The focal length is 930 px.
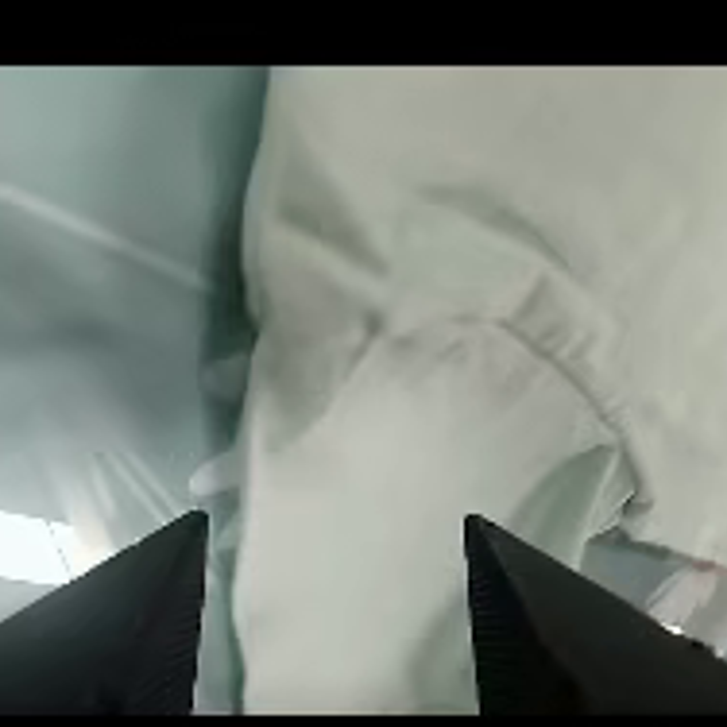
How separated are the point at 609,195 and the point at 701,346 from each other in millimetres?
111

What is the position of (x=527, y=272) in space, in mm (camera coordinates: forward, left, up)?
(252, -44, 24)

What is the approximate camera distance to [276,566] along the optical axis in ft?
0.82

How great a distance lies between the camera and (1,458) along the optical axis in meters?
0.18

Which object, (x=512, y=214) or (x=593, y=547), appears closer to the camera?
(x=512, y=214)

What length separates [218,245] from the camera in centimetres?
18.8

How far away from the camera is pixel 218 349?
202 millimetres

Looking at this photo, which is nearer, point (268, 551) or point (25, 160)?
point (25, 160)

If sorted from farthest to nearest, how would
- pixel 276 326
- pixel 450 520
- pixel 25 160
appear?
pixel 450 520 → pixel 276 326 → pixel 25 160

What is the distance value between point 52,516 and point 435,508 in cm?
12.8

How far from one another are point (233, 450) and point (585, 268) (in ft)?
0.39

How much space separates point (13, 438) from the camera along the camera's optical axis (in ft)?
0.59

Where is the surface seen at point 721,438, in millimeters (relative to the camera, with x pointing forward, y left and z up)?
(405, -156, -33)

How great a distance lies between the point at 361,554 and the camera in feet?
0.90

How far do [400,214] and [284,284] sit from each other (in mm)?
33

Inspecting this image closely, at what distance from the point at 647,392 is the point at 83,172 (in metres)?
0.24

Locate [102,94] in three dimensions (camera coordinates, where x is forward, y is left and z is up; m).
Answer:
(0.155, 0.043, 0.044)

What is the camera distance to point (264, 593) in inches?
10.02

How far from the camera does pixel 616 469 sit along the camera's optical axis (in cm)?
35.2

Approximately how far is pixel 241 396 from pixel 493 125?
0.279 ft

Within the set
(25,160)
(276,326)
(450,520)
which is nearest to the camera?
(25,160)

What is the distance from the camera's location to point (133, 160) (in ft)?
0.54

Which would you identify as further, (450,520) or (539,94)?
(450,520)
